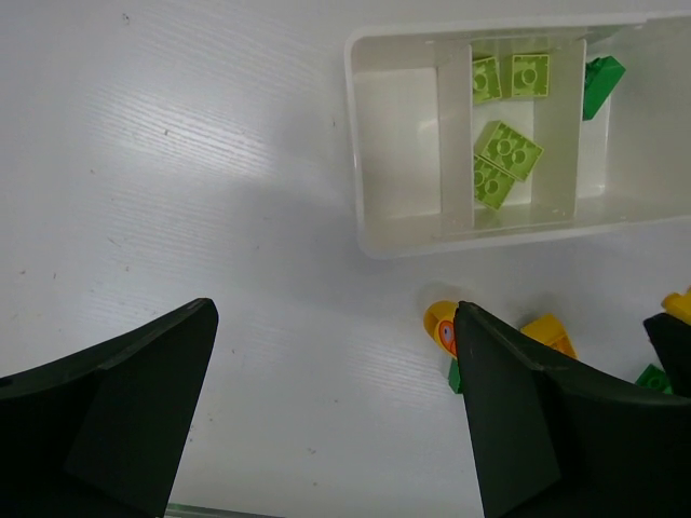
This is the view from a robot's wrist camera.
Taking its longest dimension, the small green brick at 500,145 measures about 5.3 cm.
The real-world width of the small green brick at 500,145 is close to 3.1 cm.
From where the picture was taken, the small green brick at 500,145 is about 35.6 cm away.
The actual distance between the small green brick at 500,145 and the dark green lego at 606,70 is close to 9.9 cm.
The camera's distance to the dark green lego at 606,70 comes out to 33.8 cm.
